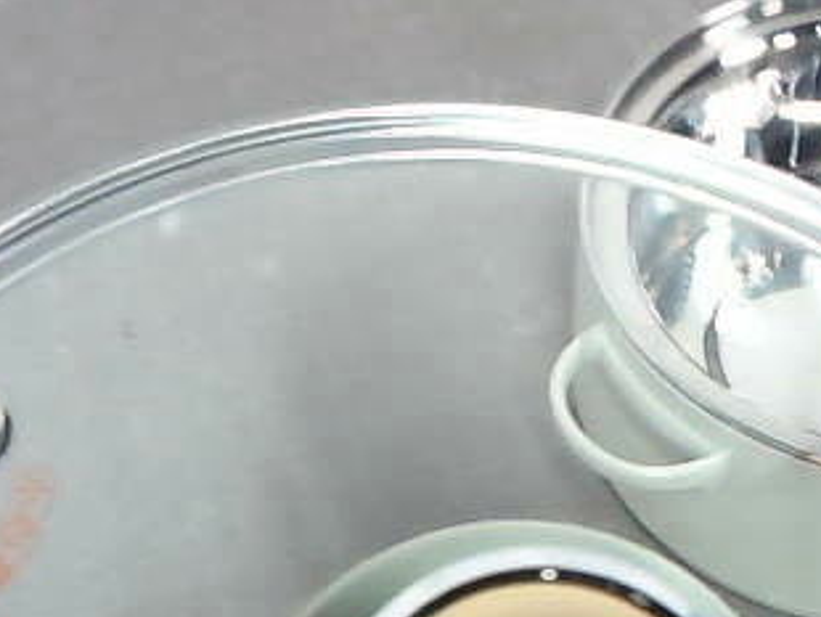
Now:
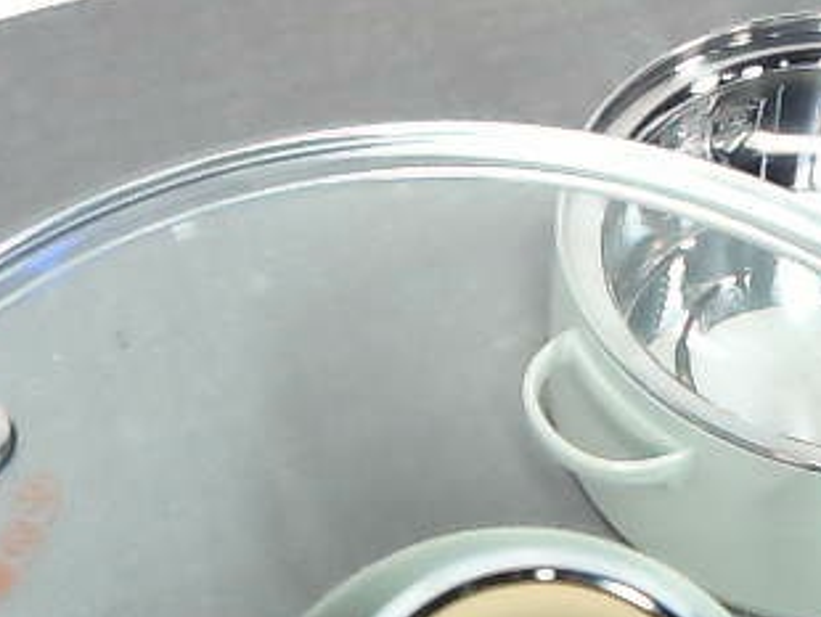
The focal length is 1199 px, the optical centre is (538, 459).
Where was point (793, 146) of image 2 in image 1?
out of view
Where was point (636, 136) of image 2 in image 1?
[664, 110]
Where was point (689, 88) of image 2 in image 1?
[719, 59]
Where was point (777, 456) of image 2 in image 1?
[810, 458]
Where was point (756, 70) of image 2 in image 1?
[789, 38]
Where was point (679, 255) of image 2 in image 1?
[705, 234]
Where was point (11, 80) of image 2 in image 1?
[7, 57]
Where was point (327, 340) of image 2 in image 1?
[339, 329]
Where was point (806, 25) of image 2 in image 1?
out of view
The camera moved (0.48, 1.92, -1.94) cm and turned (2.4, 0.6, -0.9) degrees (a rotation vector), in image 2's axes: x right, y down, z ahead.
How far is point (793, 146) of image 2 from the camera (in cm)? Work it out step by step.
In image 1: out of view, so can't triangulate
Depth by eye ≈ 53.9 cm
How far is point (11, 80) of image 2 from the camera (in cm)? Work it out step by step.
In image 1: (7, 57)
Lens distortion: small
With the camera's turn undone = (7, 57) rotated by (-2.4, -0.6, 0.9) degrees = (5, 102)
Disparity in y = 102 − 80 = 22 px
Pixels from centre = 102 − 459 = -357 px
Depth = (focal length × move down − pixels from centre × move ahead) ÷ disparity = (1199 × 1.92 − (-357) × (-1.94)) ÷ 22 = (2302.08 − 692.58) ÷ 22 = 1609.5 ÷ 22 = 73.2 cm
